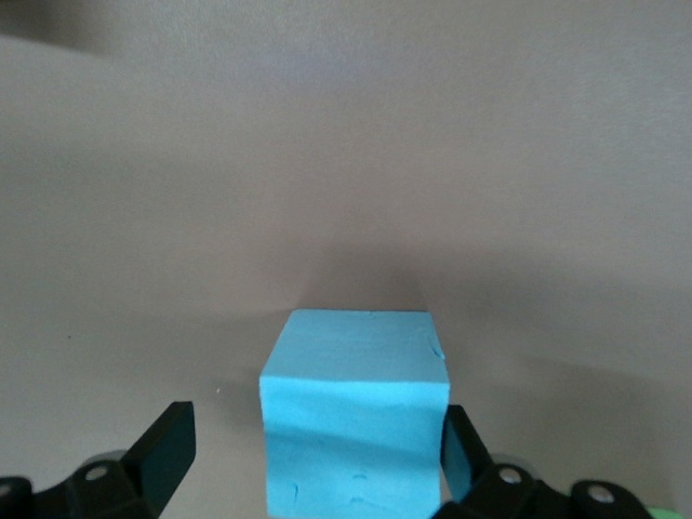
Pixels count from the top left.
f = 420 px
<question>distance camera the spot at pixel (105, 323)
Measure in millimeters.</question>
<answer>198 mm</answer>
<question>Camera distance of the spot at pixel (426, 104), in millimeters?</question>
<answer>166 mm</answer>
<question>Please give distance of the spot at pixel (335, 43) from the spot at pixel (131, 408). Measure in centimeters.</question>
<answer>19.6 cm</answer>
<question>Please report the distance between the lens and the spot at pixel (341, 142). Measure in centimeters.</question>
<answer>17.1 cm</answer>
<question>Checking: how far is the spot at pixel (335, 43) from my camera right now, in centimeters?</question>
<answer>16.1 cm</answer>
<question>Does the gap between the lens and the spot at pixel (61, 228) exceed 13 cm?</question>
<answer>Yes</answer>
